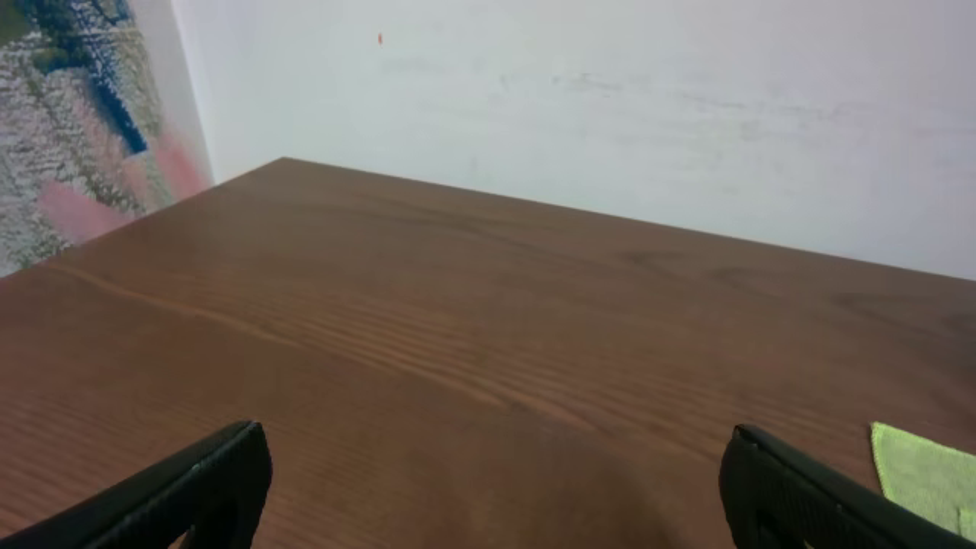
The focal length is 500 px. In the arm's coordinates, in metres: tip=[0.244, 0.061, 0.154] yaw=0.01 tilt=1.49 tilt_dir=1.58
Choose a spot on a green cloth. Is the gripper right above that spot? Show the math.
Green cloth: at (926, 471)
Spot straight below the gripper: below the image
Error right in the image ≈ 0.279 m
Error up in the image ≈ 0.134 m
Image right, in the arm's axes = (cos(yaw), sin(yaw)) = (cos(0.01), sin(0.01)) = (1.000, 0.010)
Image up, in the arm's axes = (-sin(yaw), cos(yaw)) = (-0.010, 1.000)
Move = error right × image right + error up × image up = 0.279 × (1.000, 0.010) + 0.134 × (-0.010, 1.000) = (0.278, 0.137) m
New position = tip + move = (0.244, 0.061) + (0.278, 0.137) = (0.522, 0.198) m
Length of the move = √(0.278² + 0.137²) = 0.310 m
Lined up (within 0.02 m)? 0.310 ≥ 0.02, so no
